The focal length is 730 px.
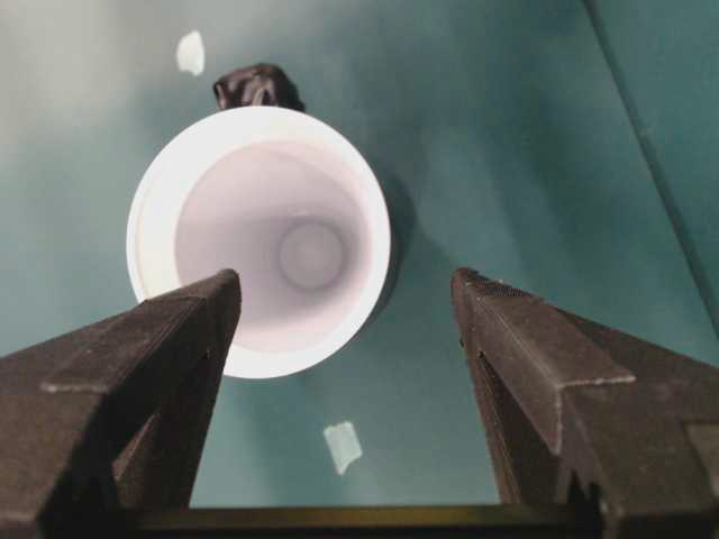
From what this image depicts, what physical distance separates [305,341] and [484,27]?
146 millimetres

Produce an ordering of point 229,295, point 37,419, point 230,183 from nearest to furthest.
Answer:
point 37,419 → point 229,295 → point 230,183

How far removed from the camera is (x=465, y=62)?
11.11 inches

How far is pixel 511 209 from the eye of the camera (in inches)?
10.96

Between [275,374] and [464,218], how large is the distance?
11.4cm

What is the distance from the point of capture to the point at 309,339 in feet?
0.733

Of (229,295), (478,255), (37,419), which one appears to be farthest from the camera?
(478,255)

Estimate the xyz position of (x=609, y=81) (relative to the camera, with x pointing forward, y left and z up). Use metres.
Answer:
(0.274, -0.096, 0.075)

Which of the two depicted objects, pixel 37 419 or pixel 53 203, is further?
pixel 53 203

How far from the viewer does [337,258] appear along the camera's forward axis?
0.281 metres

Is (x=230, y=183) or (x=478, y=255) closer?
(x=230, y=183)

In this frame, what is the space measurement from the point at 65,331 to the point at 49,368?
226 mm

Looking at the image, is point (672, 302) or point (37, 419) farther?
point (672, 302)

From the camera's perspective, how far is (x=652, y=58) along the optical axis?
0.272 metres

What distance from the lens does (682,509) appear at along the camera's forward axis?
6.8 cm

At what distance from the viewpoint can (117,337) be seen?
0.340 feet

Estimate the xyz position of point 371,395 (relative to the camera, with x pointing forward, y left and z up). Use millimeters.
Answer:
(284, -6, -45)

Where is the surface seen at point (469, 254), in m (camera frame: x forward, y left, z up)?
(0.280, -0.044, 0.010)

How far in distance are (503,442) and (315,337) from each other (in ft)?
0.342

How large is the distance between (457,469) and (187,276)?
12.7 cm

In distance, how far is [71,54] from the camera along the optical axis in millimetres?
305

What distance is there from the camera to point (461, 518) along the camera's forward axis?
75 millimetres

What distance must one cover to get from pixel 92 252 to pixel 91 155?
4.0 centimetres
